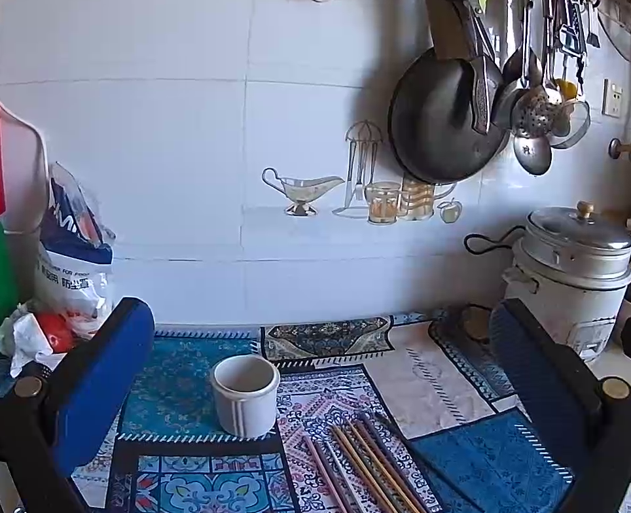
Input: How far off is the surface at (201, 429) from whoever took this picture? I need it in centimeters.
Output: ~53.2 cm.
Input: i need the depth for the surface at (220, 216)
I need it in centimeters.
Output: ~64.2 cm.
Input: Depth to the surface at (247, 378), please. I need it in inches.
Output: ~22.0 in.
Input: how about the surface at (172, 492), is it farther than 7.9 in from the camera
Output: Yep.
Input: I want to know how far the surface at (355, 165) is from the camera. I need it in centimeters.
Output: ~65.4 cm.
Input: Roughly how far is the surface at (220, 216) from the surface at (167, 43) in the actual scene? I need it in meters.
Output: ~0.290 m.
